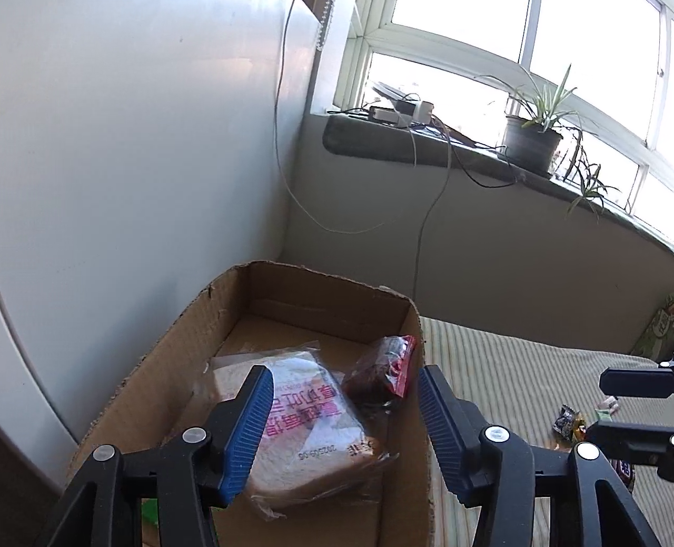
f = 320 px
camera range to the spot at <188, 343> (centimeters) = 21.3
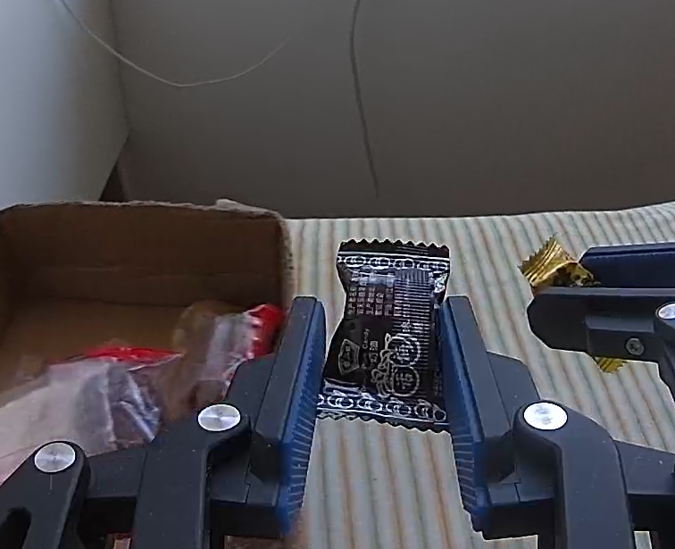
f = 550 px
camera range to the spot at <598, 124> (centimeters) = 68.0
